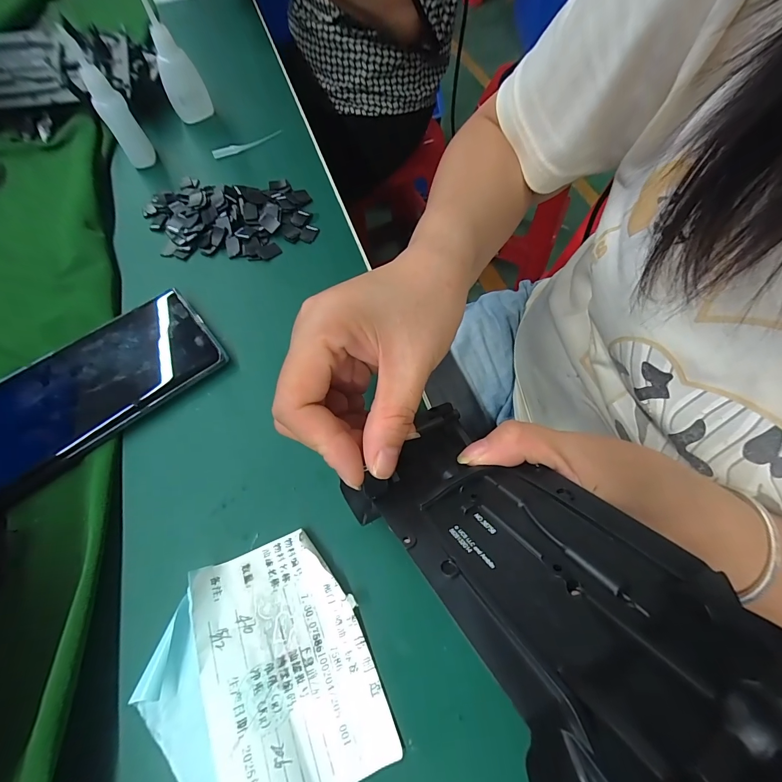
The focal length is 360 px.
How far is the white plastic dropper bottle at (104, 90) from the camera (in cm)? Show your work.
Opposite edges: (56, 24), (152, 166)
True span ≈ 13.7 cm
Span in pixels = √((152 - 56)² + (166 - 24)²) = 171 px
Distance = focal length · true span / span in pixels = 360 · 13.7 / 171 = 28.8 cm
